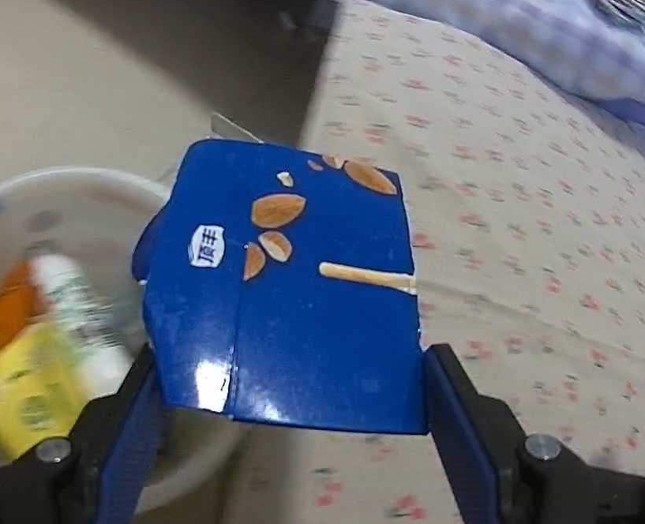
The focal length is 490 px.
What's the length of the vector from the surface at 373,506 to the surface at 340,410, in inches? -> 5.3in
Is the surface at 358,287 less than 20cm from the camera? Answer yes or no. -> yes
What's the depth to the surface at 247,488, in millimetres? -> 209mm
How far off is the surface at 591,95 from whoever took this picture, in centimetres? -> 46.8cm
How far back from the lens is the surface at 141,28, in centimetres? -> 74.1cm
